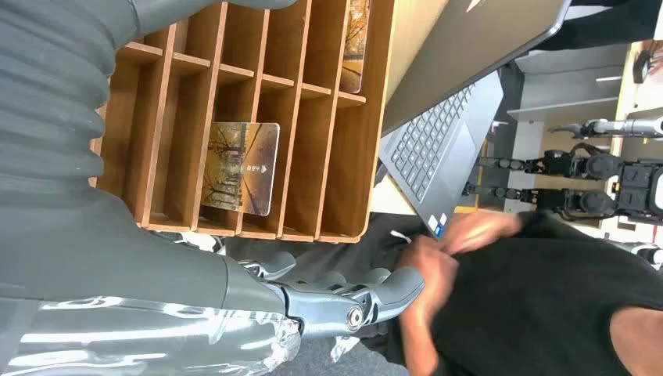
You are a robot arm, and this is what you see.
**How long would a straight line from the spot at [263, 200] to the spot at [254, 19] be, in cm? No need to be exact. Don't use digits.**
twelve centimetres

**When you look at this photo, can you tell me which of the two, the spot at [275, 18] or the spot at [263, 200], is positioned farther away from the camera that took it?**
the spot at [275, 18]

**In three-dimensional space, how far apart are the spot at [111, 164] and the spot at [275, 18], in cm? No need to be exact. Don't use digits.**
fifteen centimetres

